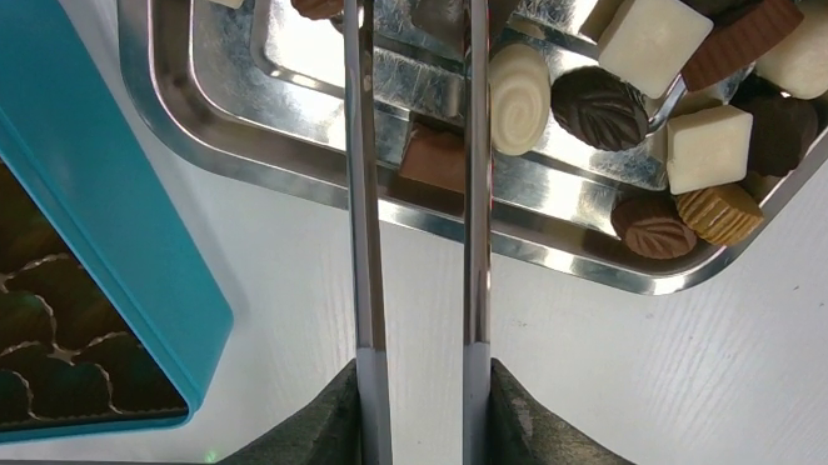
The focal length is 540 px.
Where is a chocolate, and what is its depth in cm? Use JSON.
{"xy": [598, 110], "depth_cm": 19.1}
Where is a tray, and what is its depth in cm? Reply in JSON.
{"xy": [234, 85], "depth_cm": 20.2}
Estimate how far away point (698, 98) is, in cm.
19.8
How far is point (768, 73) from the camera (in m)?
0.185
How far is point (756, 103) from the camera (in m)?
0.191
